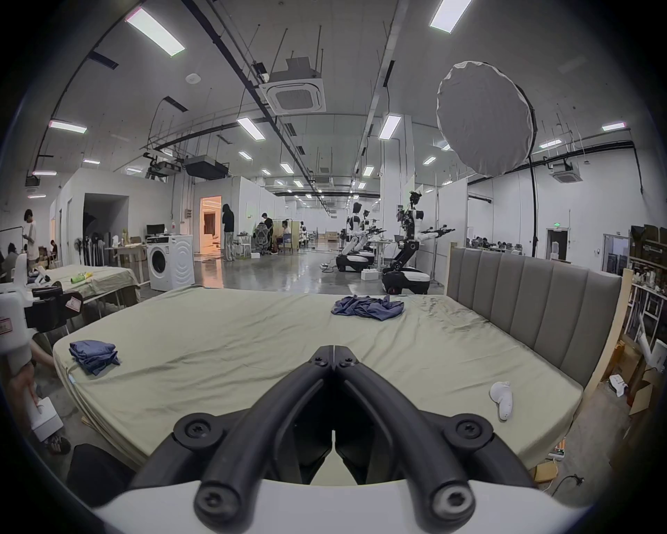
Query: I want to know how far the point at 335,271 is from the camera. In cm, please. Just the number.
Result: 448.9
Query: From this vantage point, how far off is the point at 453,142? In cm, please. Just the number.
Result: 115.0
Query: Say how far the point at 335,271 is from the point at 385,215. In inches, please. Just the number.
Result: 117.2
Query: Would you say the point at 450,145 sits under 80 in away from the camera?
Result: Yes.
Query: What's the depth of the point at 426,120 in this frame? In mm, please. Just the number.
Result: 5243
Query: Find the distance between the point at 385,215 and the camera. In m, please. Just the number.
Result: 6.183
